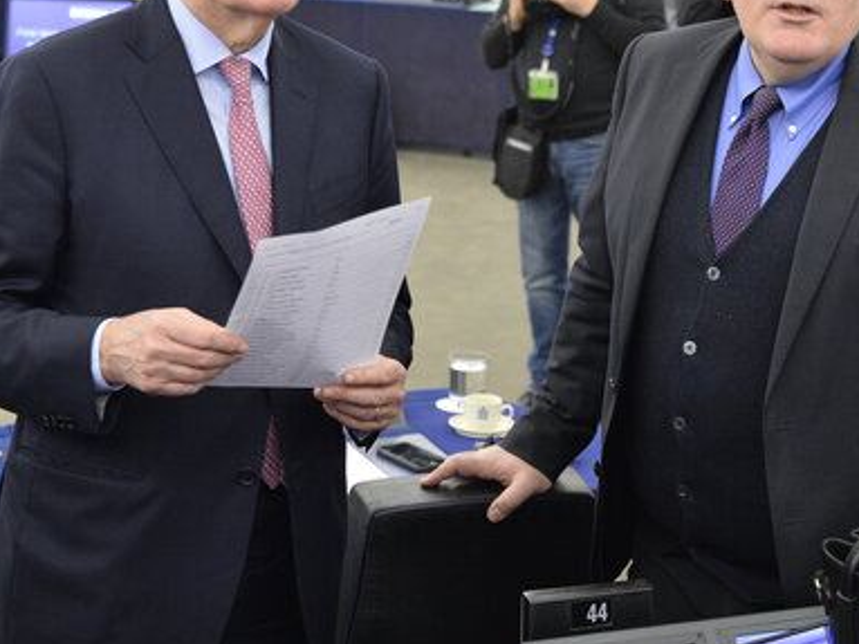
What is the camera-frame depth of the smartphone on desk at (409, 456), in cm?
287.7
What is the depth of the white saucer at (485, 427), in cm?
312.1
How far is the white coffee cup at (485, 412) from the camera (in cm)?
315.8
